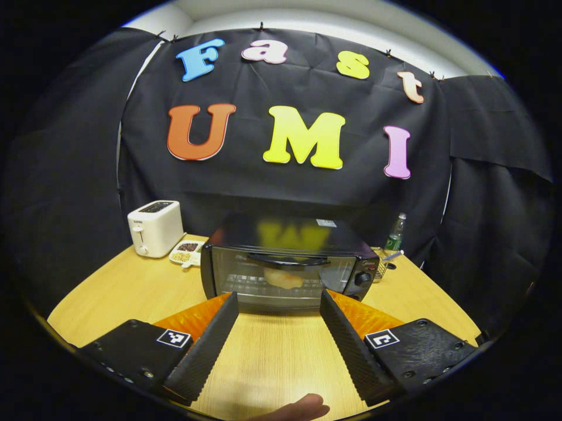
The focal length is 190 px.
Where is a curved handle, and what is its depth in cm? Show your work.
Position in the image: (263, 258)
Opposite edges: (248, 258), (327, 263)
Apparent size = √((327 - 248)² + (263 - 258)²) = 79 px
True size ≈ 12.6 cm
Depth = focal length · true size / apparent size = 190 · 12.6 / 79 = 30.3 cm
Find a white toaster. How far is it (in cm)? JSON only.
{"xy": [154, 220], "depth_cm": 43.3}
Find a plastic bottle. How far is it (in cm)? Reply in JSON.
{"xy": [396, 234], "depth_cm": 57.6}
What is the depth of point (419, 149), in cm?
71.5
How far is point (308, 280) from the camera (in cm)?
32.1
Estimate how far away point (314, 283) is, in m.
0.32
